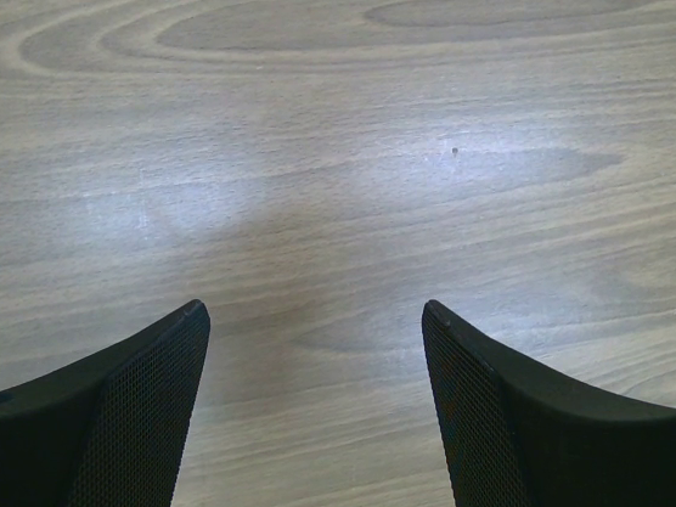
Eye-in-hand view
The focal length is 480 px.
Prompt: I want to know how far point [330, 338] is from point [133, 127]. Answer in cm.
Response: Point [330, 338] and point [133, 127] are 13.2 cm apart.

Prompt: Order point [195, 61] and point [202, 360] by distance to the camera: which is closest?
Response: Between point [195, 61] and point [202, 360], the lens is nearest to point [202, 360].

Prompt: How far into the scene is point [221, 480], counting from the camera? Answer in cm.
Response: The camera is separated from point [221, 480] by 22.6 cm.

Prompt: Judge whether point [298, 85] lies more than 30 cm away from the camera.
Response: No.

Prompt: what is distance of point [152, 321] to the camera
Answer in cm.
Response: Point [152, 321] lies at roughly 21.6 cm from the camera.

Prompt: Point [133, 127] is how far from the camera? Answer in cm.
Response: Measured from the camera, point [133, 127] is 20.9 cm away.

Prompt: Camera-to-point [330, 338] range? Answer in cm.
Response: The z-distance from the camera to point [330, 338] is 23.0 cm.

